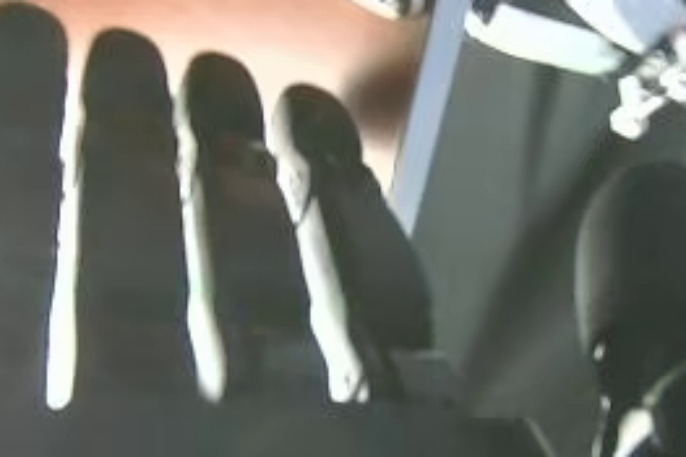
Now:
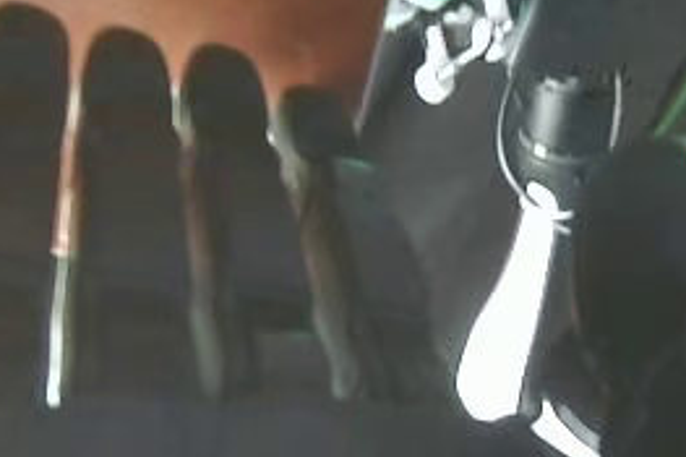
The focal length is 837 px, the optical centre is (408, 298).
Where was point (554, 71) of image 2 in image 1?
out of view
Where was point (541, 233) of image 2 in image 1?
out of view
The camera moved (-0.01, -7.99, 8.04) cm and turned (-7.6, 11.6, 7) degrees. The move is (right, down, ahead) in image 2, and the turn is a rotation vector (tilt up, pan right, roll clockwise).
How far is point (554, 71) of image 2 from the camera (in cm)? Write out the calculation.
In image 1: out of view, so can't triangulate
Estimated depth: about 47.1 cm
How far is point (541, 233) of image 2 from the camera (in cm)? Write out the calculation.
In image 1: out of view, so can't triangulate
Estimated depth: about 55.9 cm
